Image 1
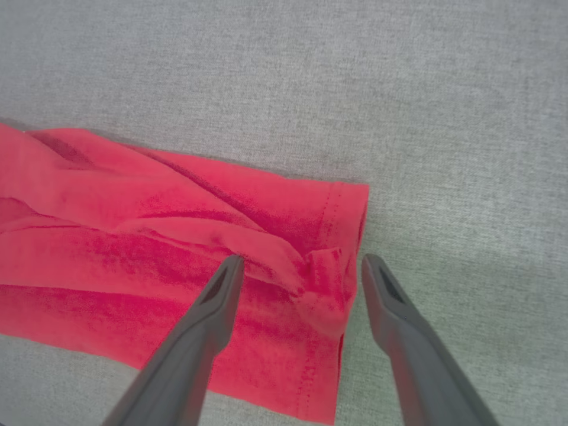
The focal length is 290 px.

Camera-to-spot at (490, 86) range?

0.15 metres.

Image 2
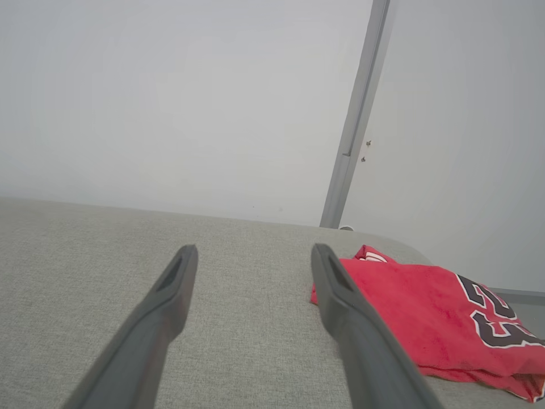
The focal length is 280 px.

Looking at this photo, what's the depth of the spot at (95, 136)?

0.57 metres.

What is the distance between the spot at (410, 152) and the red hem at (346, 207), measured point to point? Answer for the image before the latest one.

0.05 metres.

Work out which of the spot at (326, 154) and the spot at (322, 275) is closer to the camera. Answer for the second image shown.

The spot at (322, 275).

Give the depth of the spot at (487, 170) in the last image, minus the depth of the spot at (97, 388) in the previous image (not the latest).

0.60 metres.

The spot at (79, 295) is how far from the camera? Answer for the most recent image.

0.27 metres.

